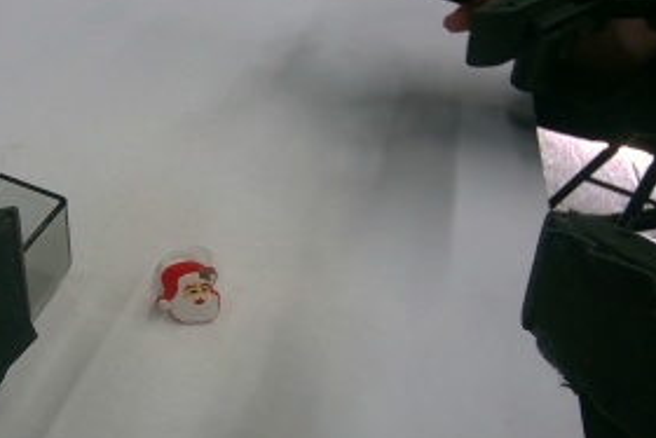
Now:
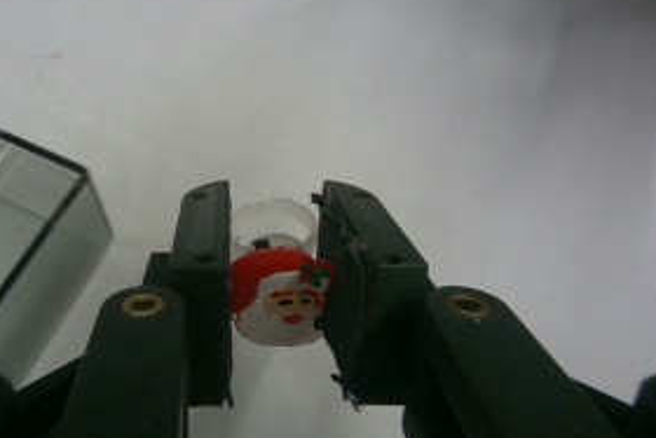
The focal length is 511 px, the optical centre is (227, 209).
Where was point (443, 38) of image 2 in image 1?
[309, 144]
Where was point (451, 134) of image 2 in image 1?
[317, 205]
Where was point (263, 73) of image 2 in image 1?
[181, 163]
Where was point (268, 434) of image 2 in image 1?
[194, 411]
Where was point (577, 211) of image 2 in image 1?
[405, 254]
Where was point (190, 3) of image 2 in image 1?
[124, 114]
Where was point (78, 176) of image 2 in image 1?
[58, 202]
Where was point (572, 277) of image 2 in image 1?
[406, 296]
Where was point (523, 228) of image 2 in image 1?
[371, 265]
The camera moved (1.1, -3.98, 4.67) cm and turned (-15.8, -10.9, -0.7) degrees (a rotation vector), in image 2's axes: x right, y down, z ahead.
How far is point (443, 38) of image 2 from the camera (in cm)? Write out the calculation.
Match in image 1: (309, 144)
Lens distortion: small
Without the rotation = (309, 144) rotated by (15.8, 10.9, 0.7) degrees = (427, -15)
Shift in y = -15 - 38 = -53 px
Pixels from centre = -15 - 209 = -224 px
Depth = (focal length * move down - pixels from centre * move ahead) / shift = (511 * (-3.98) - (-224) * 4.67) / (-53) = (-2033.78 - (-1046.08)) / (-53) = -987.7 / (-53) = 18.6 cm
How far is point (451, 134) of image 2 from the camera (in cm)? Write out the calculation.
Match in image 1: (317, 205)
Lens distortion: small
Without the rotation = (317, 205) rotated by (15.8, 10.9, 0.7) degrees = (430, 57)
Shift in y = 57 - 134 = -77 px
Pixels from centre = 57 - 209 = -152 px
Depth = (focal length * move down - pixels from centre * move ahead) / shift = (511 * (-3.98) - (-152) * 4.67) / (-77) = (-2033.78 - (-709.84)) / (-77) = -1323.94 / (-77) = 17.2 cm
